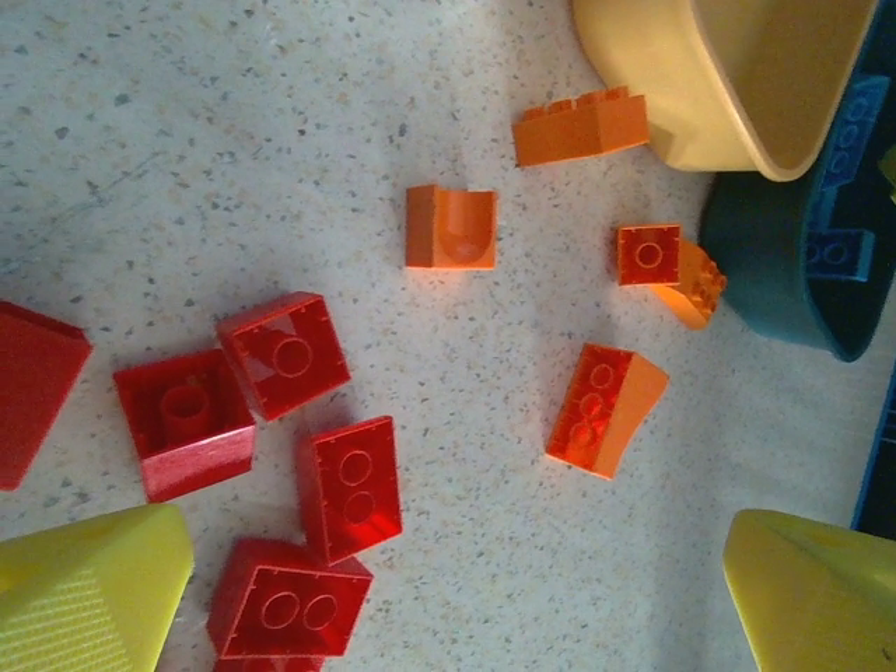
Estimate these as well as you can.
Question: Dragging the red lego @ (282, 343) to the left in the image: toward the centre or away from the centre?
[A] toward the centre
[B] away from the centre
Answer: B

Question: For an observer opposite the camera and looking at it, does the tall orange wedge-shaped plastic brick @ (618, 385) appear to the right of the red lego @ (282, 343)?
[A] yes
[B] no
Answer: B

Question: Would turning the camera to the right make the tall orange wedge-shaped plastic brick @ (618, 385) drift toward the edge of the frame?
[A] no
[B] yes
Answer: A

